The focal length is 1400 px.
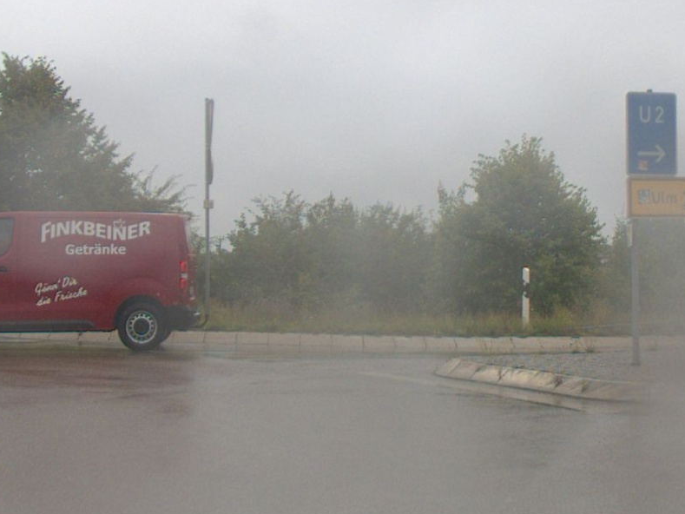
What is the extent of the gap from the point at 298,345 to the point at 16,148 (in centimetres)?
981

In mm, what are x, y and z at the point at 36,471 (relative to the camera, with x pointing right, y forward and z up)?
(-1972, 9105, -1318)

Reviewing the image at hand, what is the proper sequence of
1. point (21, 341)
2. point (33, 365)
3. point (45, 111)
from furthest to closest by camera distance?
point (45, 111) → point (21, 341) → point (33, 365)

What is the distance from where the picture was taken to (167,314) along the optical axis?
20.0 meters

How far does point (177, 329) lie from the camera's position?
2006 centimetres

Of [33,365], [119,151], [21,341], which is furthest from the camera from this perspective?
[119,151]

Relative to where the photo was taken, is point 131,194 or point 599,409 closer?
point 599,409

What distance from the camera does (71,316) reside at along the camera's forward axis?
65.3ft

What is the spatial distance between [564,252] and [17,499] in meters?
23.9

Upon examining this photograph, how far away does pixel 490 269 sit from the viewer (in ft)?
102

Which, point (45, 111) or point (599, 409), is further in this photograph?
point (45, 111)

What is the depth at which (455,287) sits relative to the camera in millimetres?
32045

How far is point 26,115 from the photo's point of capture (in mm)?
29493

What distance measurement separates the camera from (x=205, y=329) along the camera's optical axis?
20.4 meters

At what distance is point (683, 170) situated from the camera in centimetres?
1596

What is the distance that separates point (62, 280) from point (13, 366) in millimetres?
1349

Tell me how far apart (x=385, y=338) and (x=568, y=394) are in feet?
27.6

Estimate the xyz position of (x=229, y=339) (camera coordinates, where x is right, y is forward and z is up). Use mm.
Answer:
(-1796, 22484, -1246)

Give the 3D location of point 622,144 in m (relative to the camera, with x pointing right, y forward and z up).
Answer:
(3.19, 15.85, 1.22)

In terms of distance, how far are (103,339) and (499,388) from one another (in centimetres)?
885

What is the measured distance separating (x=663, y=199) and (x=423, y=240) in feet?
76.3

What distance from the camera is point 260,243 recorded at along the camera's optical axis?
3128cm

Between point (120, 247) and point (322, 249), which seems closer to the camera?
point (120, 247)
